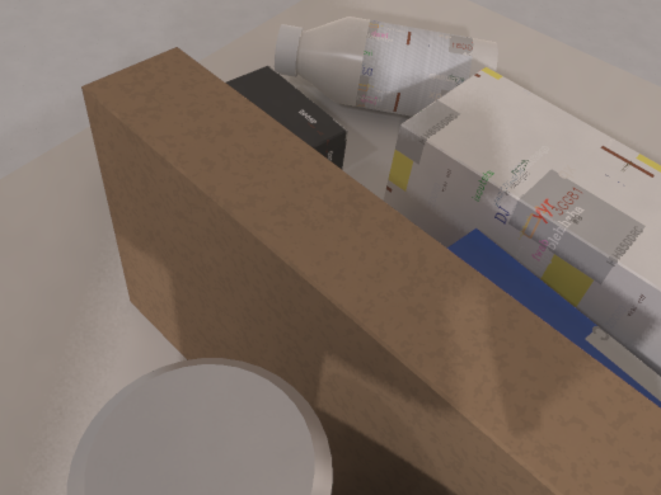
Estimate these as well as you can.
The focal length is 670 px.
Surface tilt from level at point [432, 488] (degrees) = 90 degrees
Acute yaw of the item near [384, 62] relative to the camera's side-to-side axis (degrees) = 8 degrees
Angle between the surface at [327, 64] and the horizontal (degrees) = 69 degrees
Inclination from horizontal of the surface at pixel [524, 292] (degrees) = 0 degrees
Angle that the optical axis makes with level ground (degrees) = 49 degrees
